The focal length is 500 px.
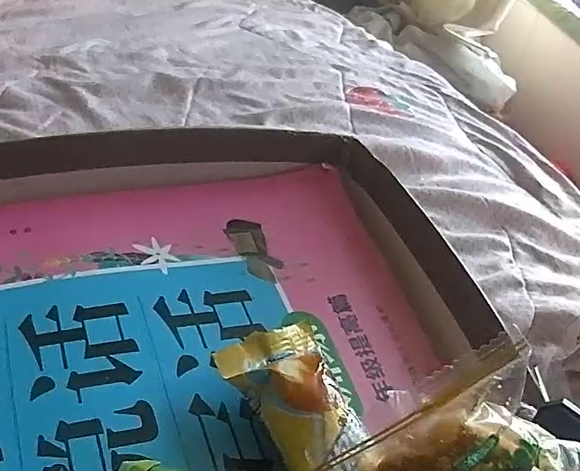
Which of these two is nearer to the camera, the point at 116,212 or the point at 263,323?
the point at 263,323

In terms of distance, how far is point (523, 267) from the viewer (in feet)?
0.91

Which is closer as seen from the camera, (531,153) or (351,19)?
(531,153)

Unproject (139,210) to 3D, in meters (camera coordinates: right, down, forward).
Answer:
(-0.065, -0.012, 0.216)

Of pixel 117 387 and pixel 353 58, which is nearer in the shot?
pixel 117 387

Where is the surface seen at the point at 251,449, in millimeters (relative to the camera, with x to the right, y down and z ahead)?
(-11, 67, 150)

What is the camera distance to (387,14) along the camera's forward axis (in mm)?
1494

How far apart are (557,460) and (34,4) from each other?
1.883 ft

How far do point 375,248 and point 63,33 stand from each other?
34.6 centimetres

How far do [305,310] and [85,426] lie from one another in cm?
9.9

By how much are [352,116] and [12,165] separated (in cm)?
25.7

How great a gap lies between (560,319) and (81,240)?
0.775 feet

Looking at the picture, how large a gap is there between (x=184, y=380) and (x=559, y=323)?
0.643ft

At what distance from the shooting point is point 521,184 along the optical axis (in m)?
0.40

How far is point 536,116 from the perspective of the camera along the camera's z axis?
1.52 meters

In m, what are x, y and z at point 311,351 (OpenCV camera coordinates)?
(0.007, 0.036, 0.158)

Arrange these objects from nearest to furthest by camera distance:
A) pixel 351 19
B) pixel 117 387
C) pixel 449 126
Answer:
1. pixel 117 387
2. pixel 449 126
3. pixel 351 19

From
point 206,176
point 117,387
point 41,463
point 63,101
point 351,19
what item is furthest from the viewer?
point 351,19

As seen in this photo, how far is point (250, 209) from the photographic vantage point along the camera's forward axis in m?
0.24

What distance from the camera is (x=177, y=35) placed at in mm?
456

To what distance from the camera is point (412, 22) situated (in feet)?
4.77

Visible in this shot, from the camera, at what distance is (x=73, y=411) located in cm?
13.9

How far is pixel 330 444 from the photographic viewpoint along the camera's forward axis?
0.13 m
